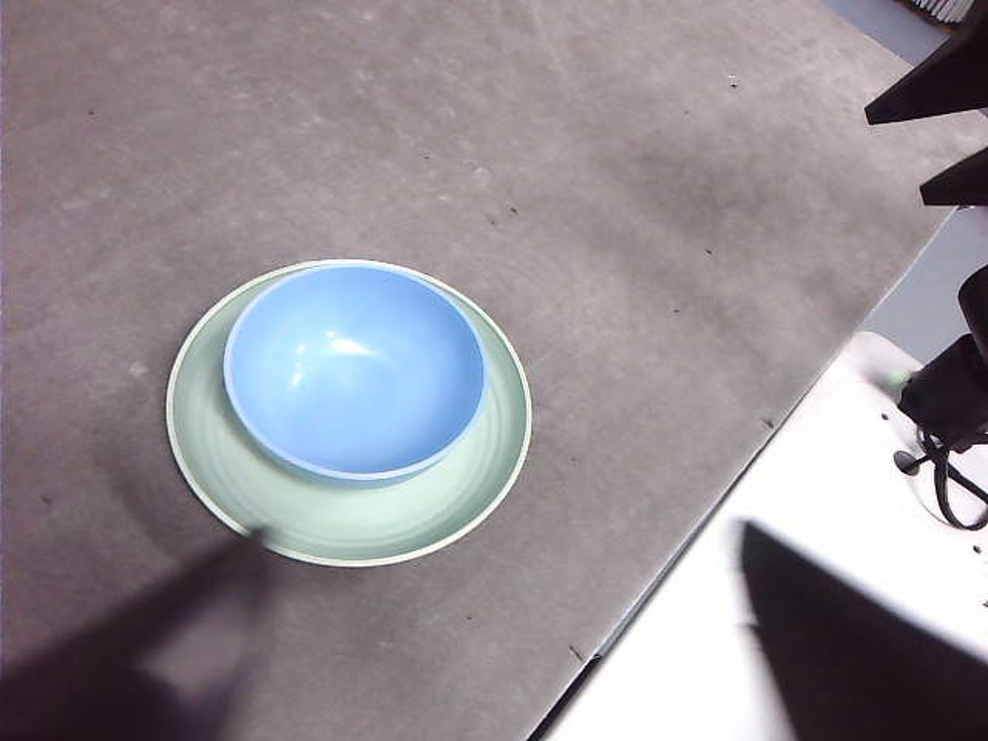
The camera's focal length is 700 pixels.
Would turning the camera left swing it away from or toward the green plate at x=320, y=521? toward
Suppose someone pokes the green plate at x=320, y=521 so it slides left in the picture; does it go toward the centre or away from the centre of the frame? away from the centre
